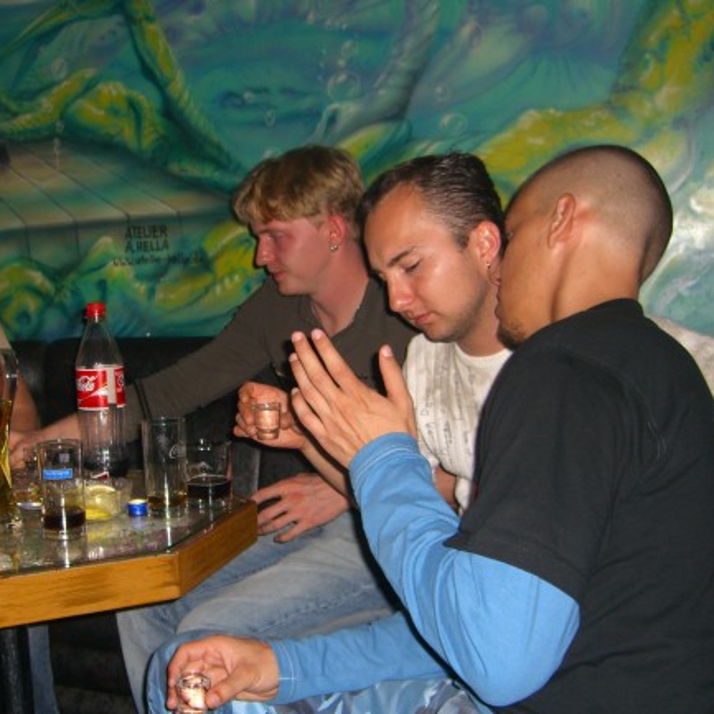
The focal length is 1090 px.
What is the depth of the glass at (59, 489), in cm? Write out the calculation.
Endpoints: (58, 440), (65, 539)
Real span ~ 12.9 cm
Span in pixels = sqrt((65 - 58)**2 + (539 - 440)**2) = 99 px
Depth = focal length * real span / span in pixels = 1090 * 12.9 / 99 = 142.0 cm
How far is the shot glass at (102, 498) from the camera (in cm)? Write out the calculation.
Endpoints: (102, 481), (102, 521)
Real span ~ 5.6 cm
Span in pixels = 521 - 481 = 40 px
Depth = focal length * real span / span in pixels = 1090 * 5.6 / 40 = 152.6 cm
